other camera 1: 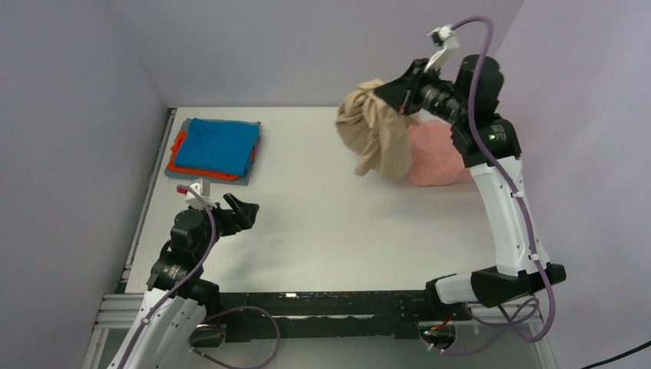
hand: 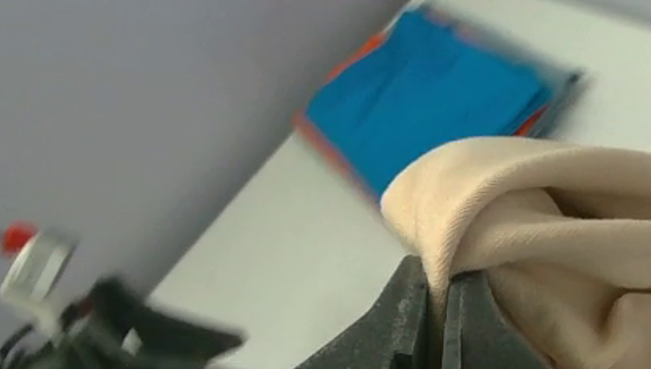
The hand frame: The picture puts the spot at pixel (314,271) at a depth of 80 centimetres.
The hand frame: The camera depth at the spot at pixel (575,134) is 70 centimetres.
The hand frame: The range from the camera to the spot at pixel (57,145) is 85 centimetres.
